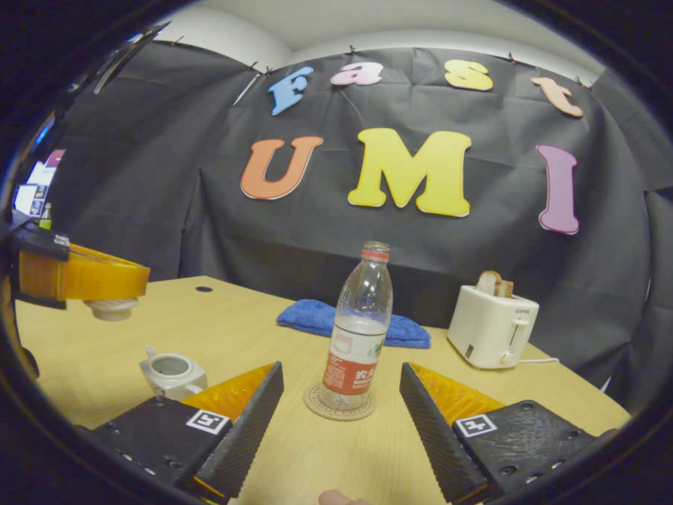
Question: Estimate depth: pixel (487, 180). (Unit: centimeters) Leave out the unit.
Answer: 54.8

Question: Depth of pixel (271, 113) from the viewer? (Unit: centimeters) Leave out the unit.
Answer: 95.3

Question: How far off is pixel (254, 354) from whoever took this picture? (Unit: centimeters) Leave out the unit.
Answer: 36.1

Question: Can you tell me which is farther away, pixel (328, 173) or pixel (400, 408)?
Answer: pixel (328, 173)

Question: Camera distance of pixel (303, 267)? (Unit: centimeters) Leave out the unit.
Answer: 75.9

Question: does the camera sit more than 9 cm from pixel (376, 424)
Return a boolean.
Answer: True

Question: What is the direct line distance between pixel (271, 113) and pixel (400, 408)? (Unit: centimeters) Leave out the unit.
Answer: 130.5

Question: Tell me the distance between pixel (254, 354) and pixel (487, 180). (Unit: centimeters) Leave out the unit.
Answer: 74.2

